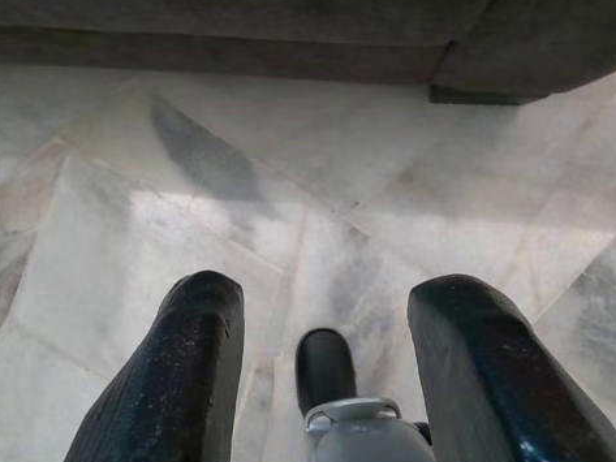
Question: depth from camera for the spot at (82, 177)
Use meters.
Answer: About 0.688 meters.

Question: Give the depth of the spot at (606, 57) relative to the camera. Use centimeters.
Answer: About 50.6 centimeters.

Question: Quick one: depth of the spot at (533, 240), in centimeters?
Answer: About 68.4 centimeters.

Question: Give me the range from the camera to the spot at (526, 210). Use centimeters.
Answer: About 69.0 centimeters.

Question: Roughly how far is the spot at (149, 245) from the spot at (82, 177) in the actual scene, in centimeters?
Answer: About 12.8 centimeters.

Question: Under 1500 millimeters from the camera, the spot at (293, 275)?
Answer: Yes.

